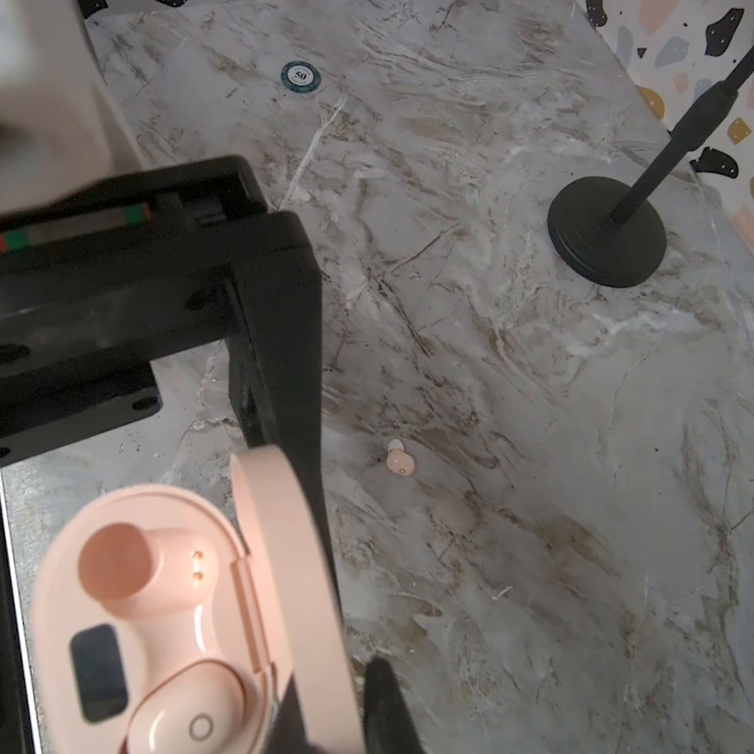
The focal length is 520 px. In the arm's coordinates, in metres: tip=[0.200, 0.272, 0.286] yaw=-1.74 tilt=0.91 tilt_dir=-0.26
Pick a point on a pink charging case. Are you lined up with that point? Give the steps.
Pink charging case: pixel (162, 594)
Spot straight below the gripper: (337, 687)
Error right in the picture: about -0.034 m
Error up in the picture: about 0.015 m
Picture right, in the arm's axes = (cos(yaw), sin(yaw)) = (cos(-1.74), sin(-1.74)) = (-0.168, -0.986)
Picture up, in the arm's axes = (-sin(yaw), cos(yaw)) = (0.986, -0.168)
Move = error right * picture right + error up * picture up = -0.034 * (-0.168, -0.986) + 0.015 * (0.986, -0.168) = (0.021, 0.031) m
New position = tip + move = (0.200, 0.272) + (0.021, 0.031) = (0.221, 0.303) m
Length of the move = sqrt(0.021^2 + 0.031^2) = 0.037 m
Lined up (within 0.02 m)? 0.037 >= 0.02, so no
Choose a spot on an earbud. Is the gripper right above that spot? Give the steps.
Earbud: pixel (187, 719)
Spot straight below the gripper: (337, 687)
Error right in the picture: about -0.027 m
Error up in the picture: about -0.005 m
Picture right, in the arm's axes = (cos(yaw), sin(yaw)) = (cos(-1.74), sin(-1.74)) = (-0.168, -0.986)
Picture up, in the arm's axes = (-sin(yaw), cos(yaw)) = (0.986, -0.168)
Move = error right * picture right + error up * picture up = -0.027 * (-0.168, -0.986) + (-0.005) * (0.986, -0.168) = (0.000, 0.027) m
New position = tip + move = (0.200, 0.272) + (0.000, 0.027) = (0.200, 0.299) m
Length of the move = sqrt(0.000^2 + 0.027^2) = 0.027 m
Lined up (within 0.02 m)? 0.027 >= 0.02, so no
